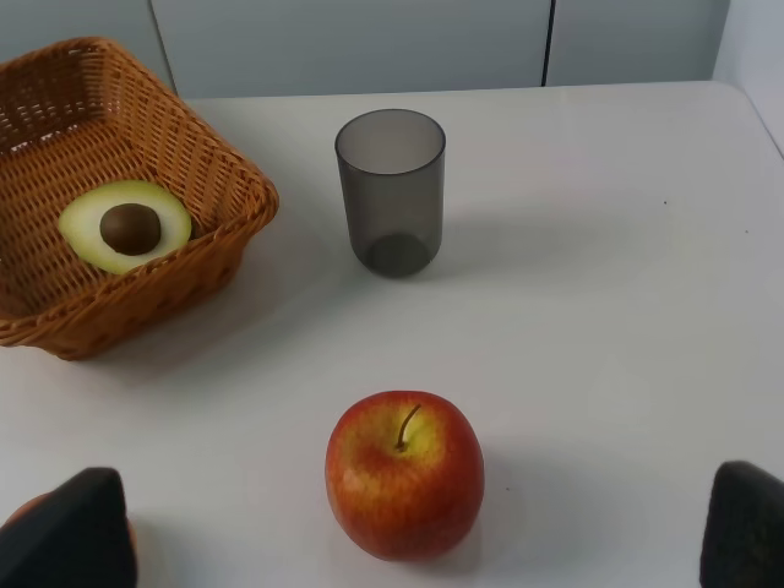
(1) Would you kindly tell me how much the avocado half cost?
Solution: I can't tell its price from the photo.
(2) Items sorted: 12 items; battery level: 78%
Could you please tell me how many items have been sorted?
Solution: 12 items.
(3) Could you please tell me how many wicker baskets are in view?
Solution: One wicker basket.
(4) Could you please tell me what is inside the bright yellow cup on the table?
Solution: The cup is actually a see-through grey, and it looks empty.
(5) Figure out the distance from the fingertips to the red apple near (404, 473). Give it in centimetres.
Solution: 22.2 centimetres
